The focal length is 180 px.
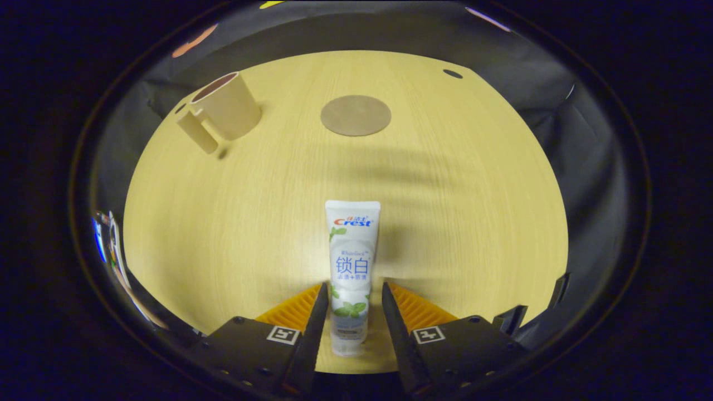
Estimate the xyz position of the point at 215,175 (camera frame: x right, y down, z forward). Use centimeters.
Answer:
(-19.1, -4.8, 18.1)

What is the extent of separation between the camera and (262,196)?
0.170 metres

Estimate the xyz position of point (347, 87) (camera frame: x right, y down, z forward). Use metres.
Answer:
(-0.017, -0.218, 0.226)

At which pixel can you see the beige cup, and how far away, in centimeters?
(225,108), 14.0 centimeters

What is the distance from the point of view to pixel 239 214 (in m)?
0.164

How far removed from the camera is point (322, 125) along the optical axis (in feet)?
0.649

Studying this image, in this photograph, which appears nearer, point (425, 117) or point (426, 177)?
point (426, 177)

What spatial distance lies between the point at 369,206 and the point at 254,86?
39.1cm

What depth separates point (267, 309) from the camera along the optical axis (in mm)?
136

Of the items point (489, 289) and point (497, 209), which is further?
point (497, 209)

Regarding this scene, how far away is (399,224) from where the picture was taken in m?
0.160

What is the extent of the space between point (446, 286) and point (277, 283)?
162 millimetres

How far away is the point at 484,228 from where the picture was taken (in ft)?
0.514

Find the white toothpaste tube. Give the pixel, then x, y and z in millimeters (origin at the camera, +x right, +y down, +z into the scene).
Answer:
[352,245], at (-4, 33, 130)

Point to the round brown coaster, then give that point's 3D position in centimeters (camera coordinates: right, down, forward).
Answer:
(355, 115), at (-0.3, -13.2, 20.1)

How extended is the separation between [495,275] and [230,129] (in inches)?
15.28

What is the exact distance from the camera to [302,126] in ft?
0.652

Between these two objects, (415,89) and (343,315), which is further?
(415,89)

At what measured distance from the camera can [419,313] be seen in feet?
0.296

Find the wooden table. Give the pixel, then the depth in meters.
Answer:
(223, 223), 0.161 meters

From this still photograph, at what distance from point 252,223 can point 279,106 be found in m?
0.204
